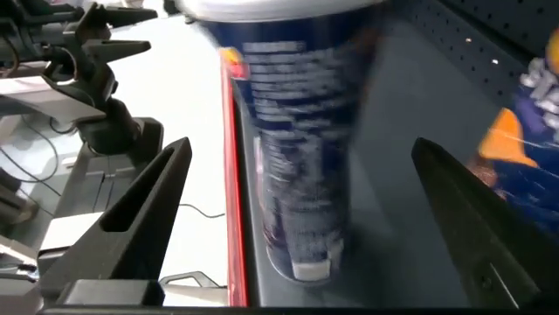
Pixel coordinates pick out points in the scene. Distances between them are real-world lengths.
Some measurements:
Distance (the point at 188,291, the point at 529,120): 98 centimetres
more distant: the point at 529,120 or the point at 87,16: The point at 87,16
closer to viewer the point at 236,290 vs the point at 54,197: The point at 236,290
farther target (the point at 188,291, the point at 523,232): The point at 188,291
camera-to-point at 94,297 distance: 6 centimetres
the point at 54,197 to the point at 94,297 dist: 153 centimetres
